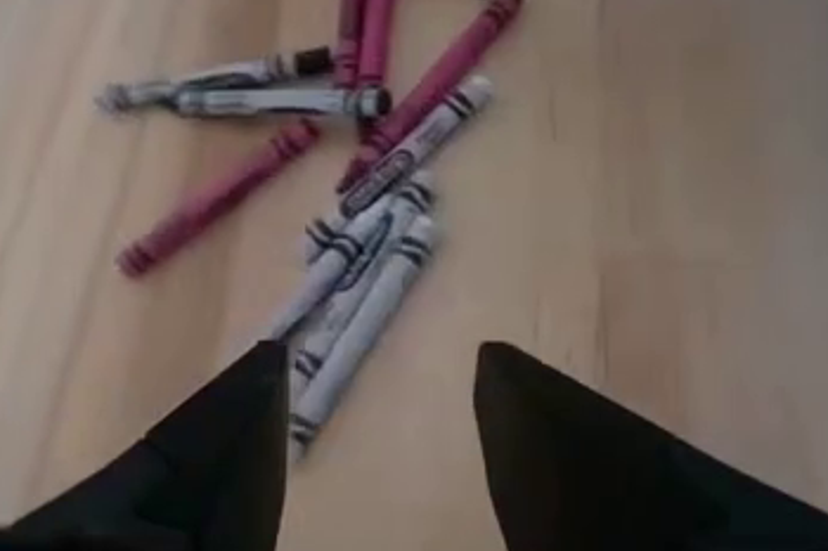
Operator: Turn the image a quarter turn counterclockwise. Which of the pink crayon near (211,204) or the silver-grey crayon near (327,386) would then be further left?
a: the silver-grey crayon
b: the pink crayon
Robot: b
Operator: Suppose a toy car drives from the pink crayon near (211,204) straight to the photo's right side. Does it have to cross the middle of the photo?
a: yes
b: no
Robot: a
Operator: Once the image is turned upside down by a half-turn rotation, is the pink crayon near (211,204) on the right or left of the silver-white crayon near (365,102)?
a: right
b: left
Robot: a
